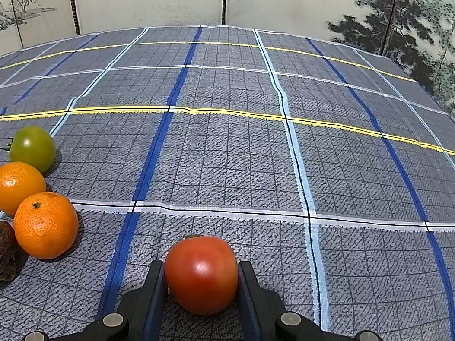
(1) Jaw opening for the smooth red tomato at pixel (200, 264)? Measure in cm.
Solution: Approximately 3 cm
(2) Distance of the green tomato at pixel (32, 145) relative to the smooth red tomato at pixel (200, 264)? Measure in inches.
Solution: Approximately 6 in
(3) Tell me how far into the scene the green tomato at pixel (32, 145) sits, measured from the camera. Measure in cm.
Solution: Approximately 15 cm
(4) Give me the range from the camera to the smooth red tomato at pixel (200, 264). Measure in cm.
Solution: Approximately 10 cm
